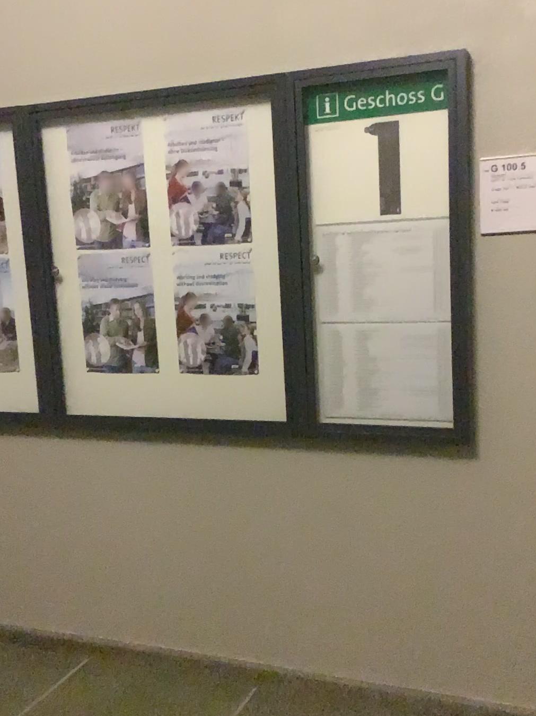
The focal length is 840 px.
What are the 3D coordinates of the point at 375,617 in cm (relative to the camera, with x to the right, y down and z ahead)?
(35, 83, 274)

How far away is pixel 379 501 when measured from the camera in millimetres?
2678

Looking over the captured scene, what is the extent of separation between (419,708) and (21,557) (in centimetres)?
159

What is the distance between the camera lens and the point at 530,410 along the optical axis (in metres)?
2.44

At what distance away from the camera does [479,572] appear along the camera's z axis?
2.58 metres

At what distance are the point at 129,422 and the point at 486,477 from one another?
1240 mm

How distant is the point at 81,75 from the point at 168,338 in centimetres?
94

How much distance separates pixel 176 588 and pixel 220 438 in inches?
23.6

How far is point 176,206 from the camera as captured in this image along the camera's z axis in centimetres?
280

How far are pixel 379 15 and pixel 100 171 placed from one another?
1058 millimetres

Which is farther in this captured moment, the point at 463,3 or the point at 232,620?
the point at 232,620

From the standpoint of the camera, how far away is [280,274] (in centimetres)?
262

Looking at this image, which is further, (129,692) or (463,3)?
(129,692)

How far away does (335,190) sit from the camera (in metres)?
2.57

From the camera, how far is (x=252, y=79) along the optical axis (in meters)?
2.60

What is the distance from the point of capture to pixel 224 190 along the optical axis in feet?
8.92

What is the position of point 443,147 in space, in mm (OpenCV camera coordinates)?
(506, -608, 2422)

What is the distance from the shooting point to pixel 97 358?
299 cm

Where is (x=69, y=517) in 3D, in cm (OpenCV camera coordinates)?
(-74, 59, 317)

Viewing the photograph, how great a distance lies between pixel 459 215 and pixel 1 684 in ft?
7.20
